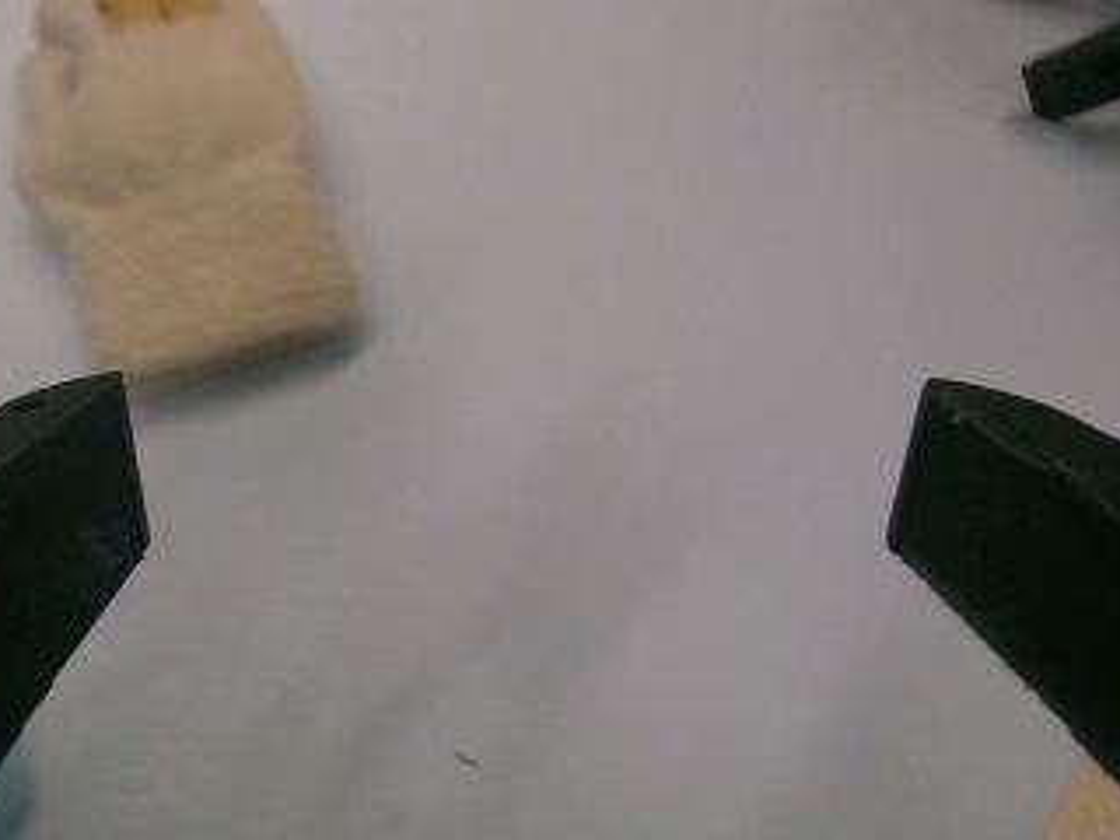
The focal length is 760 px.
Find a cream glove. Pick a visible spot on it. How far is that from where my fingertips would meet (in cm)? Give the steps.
Where the fingertips would meet: at (537, 433), depth ≈ 11.2 cm
Cream glove: at (187, 194), depth ≈ 21.0 cm
Ahead = object depth − fingertip depth = 21.0 − 11.2 = 9.8 cm
Right of the fingertips ≈ -8.8 cm
Down from the fingertips ≈ -6.5 cm
Distance = √(ahead² + right² + down²) = √(9.8² + (-8.8)² + (-6.5)²) = 14.7 cm
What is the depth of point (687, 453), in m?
0.202
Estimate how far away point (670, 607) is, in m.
0.180
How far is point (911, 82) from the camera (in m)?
0.278
